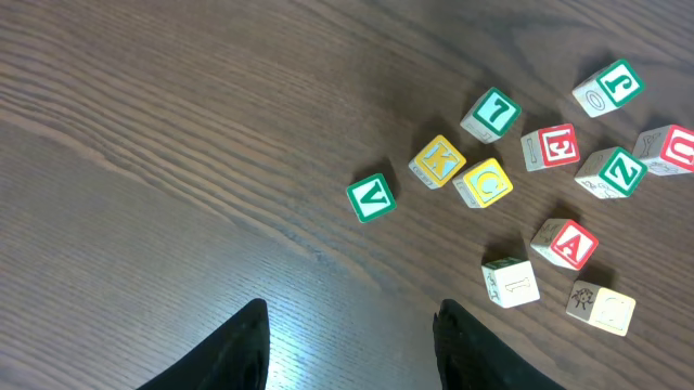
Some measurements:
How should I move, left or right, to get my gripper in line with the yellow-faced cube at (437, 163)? With respect to the fingers, the yellow-faced cube at (437, 163) is located on the right.
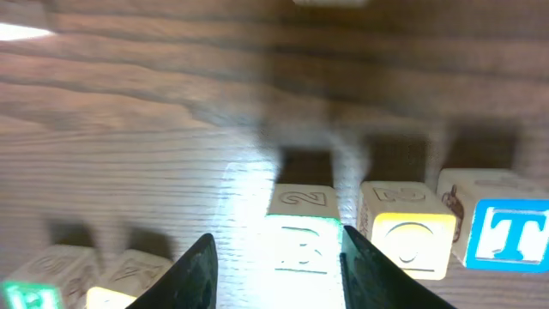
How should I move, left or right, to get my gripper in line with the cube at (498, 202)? With respect to the fingers, the cube at (498, 202) is located on the right.
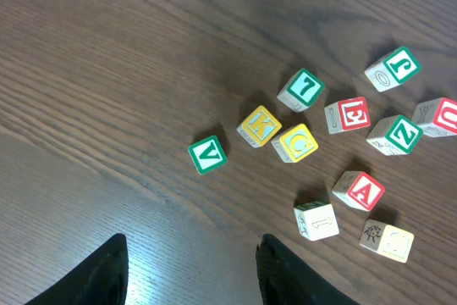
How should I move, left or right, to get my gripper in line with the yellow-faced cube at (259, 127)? With respect to the fingers, the yellow-faced cube at (259, 127) is located on the right.
